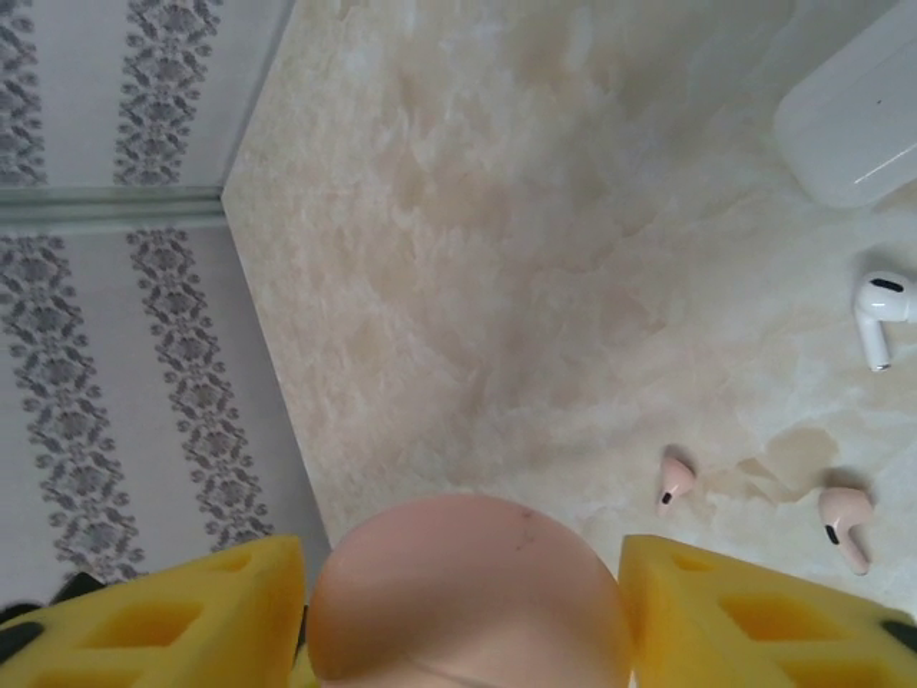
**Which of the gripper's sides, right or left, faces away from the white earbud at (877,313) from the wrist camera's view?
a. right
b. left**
b

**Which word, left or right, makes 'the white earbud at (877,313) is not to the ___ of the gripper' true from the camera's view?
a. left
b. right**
a

